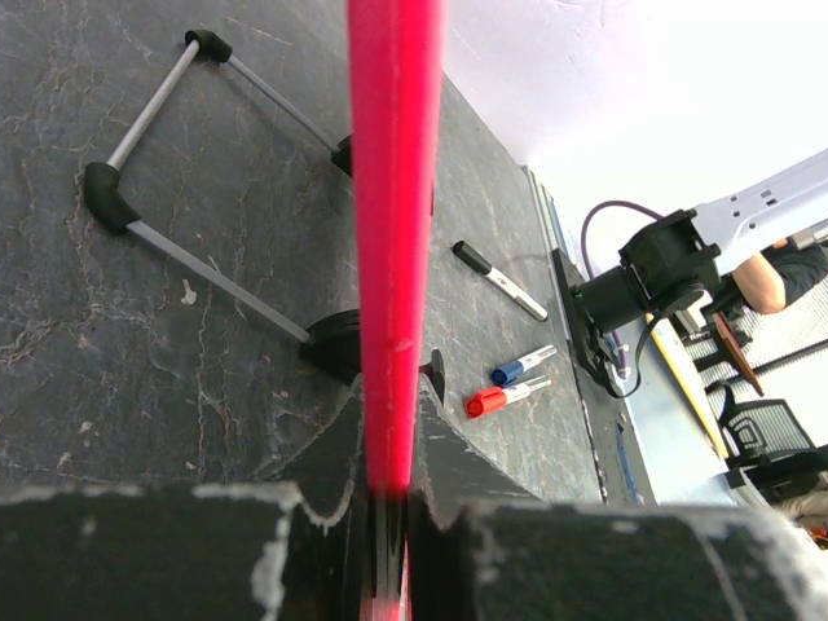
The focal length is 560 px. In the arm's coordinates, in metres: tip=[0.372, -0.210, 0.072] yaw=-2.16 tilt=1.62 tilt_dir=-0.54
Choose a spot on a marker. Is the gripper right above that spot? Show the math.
Marker: pixel (466, 252)
Where the gripper would land: (238, 472)
Gap right in the picture ≈ 0.158 m
Gap up in the picture ≈ 0.249 m
Picture right, in the arm's axes = (cos(yaw), sin(yaw)) = (cos(-2.16), sin(-2.16)) = (-0.556, -0.831)
Picture up, in the arm's axes = (-sin(yaw), cos(yaw)) = (0.831, -0.556)
Move = gap right * picture right + gap up * picture up = 0.158 * (-0.556, -0.831) + 0.249 * (0.831, -0.556) = (0.119, -0.270) m
Target = tip + move = (0.372, -0.210) + (0.119, -0.270) = (0.491, -0.480) m
Distance to move = sqrt(0.119^2 + (-0.270)^2) = 0.295 m
Lined up (within 0.02 m)? 0.295 >= 0.02, so no
